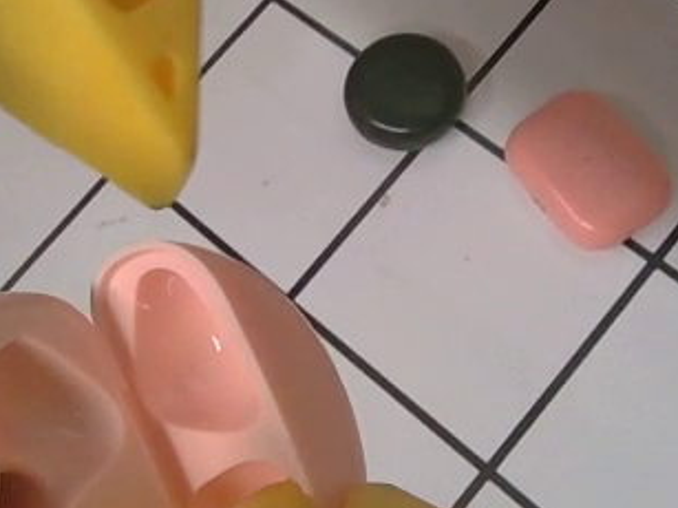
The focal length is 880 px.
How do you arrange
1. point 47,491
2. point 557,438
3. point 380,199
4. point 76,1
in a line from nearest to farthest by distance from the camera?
point 47,491, point 76,1, point 557,438, point 380,199

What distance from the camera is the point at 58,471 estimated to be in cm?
8.7

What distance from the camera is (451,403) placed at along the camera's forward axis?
328 mm

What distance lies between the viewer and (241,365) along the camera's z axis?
0.087 metres

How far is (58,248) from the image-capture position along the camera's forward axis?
37.2 centimetres

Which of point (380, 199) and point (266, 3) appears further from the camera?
point (266, 3)

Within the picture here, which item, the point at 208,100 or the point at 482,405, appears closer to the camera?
the point at 482,405

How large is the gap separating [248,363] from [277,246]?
271 mm

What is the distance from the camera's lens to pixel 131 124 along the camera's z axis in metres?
0.116

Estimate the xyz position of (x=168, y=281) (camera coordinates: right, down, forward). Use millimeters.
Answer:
(-18, 3, 91)

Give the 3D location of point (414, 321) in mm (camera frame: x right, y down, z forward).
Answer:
(29, 26, 339)

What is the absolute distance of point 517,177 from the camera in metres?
0.336

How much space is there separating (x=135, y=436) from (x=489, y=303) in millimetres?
254

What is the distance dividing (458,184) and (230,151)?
0.320ft

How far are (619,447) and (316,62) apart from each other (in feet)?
0.645

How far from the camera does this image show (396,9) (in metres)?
0.378

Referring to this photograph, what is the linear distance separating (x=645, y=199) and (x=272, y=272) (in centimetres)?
14.5

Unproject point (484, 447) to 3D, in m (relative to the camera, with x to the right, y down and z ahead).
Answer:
(0.053, 0.070, 0.322)

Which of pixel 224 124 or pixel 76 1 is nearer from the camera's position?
pixel 76 1

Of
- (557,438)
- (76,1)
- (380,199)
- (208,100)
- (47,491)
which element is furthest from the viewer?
(208,100)

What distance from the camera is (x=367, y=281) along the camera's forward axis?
1.134 feet

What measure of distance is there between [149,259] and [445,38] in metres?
0.302

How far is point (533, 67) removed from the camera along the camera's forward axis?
35.9 centimetres
